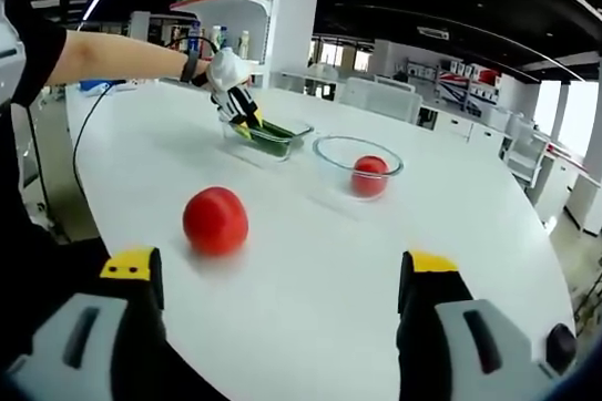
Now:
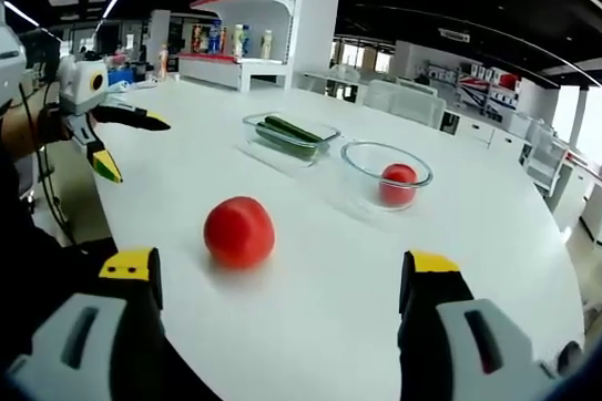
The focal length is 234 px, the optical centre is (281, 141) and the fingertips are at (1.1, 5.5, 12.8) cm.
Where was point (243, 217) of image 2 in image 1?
[219, 206]
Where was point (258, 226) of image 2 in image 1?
[233, 215]
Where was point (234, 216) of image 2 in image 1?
[210, 206]
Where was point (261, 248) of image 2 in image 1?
[235, 236]
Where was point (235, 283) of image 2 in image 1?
[212, 268]
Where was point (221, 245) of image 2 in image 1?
[198, 233]
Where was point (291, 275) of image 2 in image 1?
[265, 261]
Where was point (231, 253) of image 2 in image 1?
[208, 240]
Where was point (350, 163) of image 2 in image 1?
[322, 156]
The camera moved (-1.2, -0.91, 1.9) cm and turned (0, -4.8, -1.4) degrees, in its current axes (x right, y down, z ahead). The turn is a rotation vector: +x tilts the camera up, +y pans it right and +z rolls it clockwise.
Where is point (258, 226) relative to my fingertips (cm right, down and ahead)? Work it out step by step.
Same point in image 1: (233, 215)
Lens distortion: too large to triangulate
Depth ≈ 21.3 cm
Right of the camera ≈ -2.1 cm
Down from the camera ≈ 8.2 cm
Offset = (right, down, depth) − fingertips = (-2.1, 8.2, 21.3) − (1.1, 5.5, 12.8) = (-3.2, 2.7, 8.5) cm
Between the fingers? no
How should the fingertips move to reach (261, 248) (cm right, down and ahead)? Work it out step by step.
Same point in image 1: (235, 236)
Lens distortion: too large to triangulate
Depth ≈ 20.8 cm
Right of the camera ≈ -1.9 cm
Down from the camera ≈ 10.4 cm
Offset = (right, down, depth) − fingertips = (-1.9, 10.4, 20.8) − (1.1, 5.5, 12.8) = (-3.0, 4.9, 8.0) cm
Between the fingers? no
